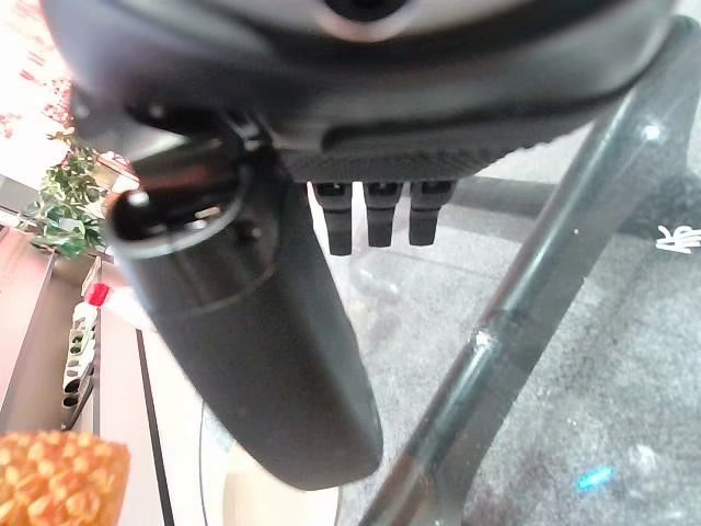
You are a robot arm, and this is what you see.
The camera is separated from pixel column 161, row 296 by 6.8 cm.
Pixel column 198, row 275 has a depth from the camera of 6.6 cm.
Pixel column 200, row 376 appears at a camera distance of 8.4 cm.
